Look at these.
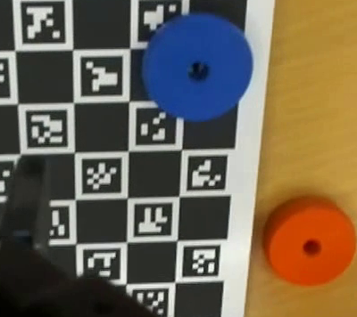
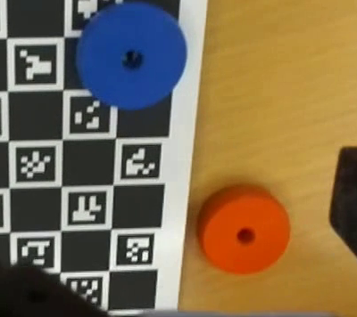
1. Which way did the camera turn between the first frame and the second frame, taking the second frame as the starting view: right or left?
left
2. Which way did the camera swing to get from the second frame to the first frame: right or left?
left
